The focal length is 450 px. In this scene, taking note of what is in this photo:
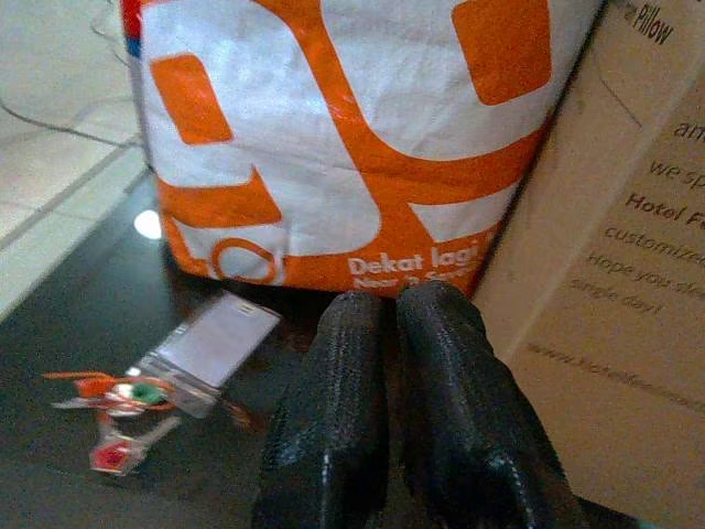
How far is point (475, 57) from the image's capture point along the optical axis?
0.244 m

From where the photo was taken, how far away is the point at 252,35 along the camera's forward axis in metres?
0.262

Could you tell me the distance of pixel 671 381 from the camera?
203 millimetres

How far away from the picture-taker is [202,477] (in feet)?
0.886

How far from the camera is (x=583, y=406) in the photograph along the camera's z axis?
0.233 meters

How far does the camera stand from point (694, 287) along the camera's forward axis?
17.1cm

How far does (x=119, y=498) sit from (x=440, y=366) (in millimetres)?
266

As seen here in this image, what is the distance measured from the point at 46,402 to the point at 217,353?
11.0cm

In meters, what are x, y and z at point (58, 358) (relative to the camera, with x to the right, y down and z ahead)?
(-0.206, 0.070, 0.318)

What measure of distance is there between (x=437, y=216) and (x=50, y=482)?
28.8 cm

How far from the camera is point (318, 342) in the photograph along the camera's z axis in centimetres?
7.6

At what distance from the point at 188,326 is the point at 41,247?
173 millimetres

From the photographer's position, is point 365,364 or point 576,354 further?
point 576,354

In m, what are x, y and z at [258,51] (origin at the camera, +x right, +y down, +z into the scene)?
(-0.054, -0.125, 0.266)

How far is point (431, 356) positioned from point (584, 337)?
0.547 ft

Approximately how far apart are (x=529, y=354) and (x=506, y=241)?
0.107m

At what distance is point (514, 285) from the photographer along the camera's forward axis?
260 mm

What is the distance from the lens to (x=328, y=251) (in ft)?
1.122

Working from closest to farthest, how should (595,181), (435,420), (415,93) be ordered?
(435,420), (595,181), (415,93)

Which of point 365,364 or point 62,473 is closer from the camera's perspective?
point 365,364

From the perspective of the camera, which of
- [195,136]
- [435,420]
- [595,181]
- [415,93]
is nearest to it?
[435,420]

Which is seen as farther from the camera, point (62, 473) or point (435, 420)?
point (62, 473)

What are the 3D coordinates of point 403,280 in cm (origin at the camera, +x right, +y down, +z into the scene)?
(4.4, 1.6, 35.6)
